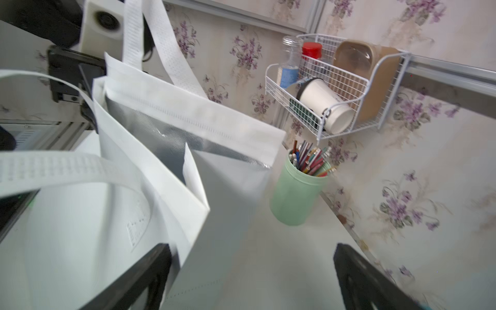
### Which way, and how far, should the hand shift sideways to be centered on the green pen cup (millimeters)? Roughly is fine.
right by 104

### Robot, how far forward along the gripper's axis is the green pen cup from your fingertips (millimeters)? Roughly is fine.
248

